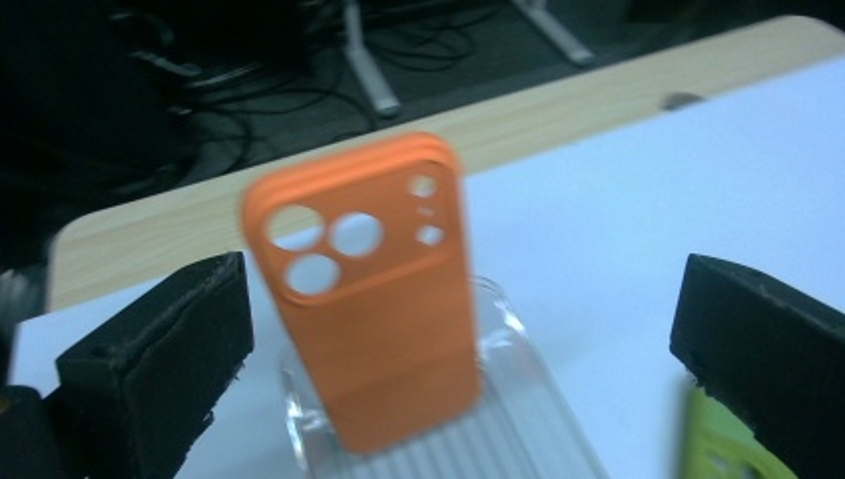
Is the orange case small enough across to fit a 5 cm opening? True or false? false
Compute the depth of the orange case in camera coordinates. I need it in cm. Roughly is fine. 17 cm
